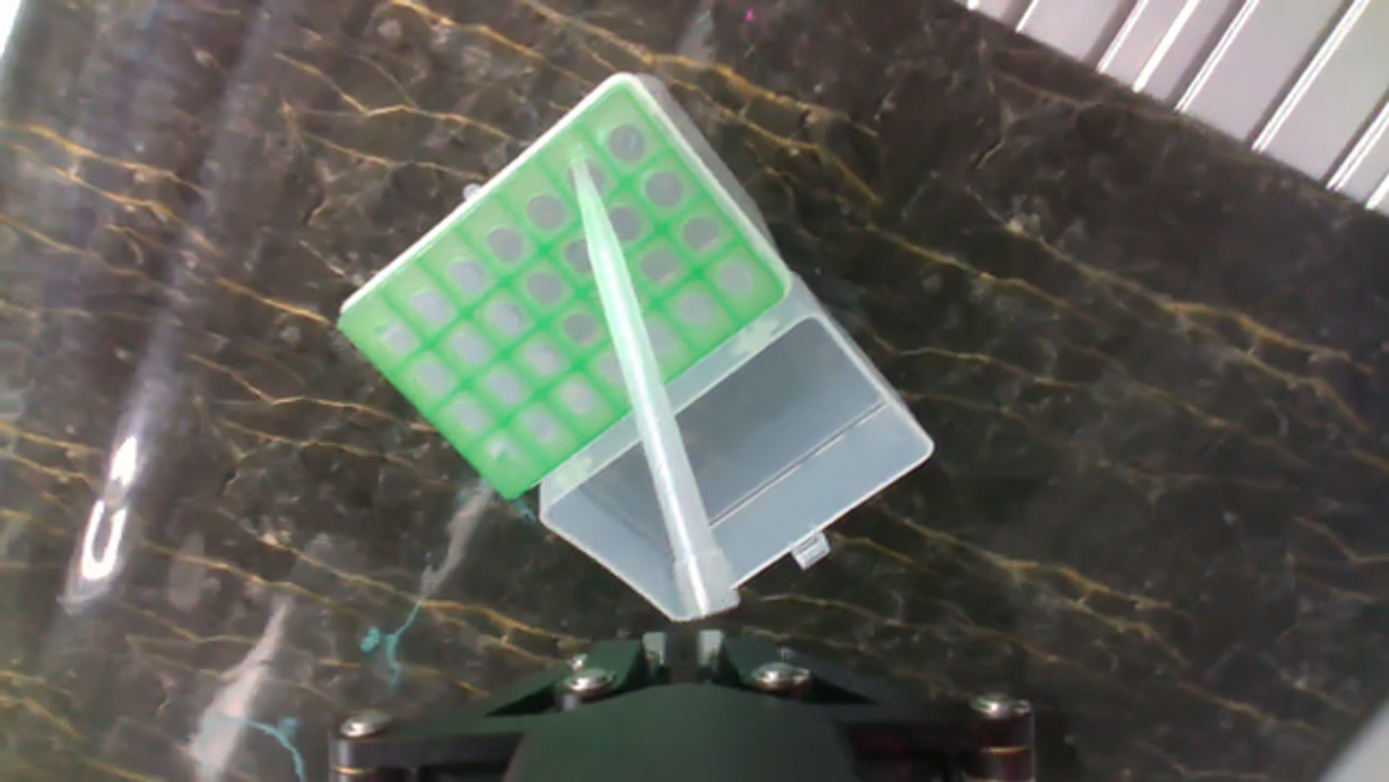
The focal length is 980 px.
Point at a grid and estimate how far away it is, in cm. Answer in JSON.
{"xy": [474, 322], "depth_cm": 31.4}
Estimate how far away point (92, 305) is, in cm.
45.4
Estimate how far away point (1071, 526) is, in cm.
48.3
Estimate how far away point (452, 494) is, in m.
0.484
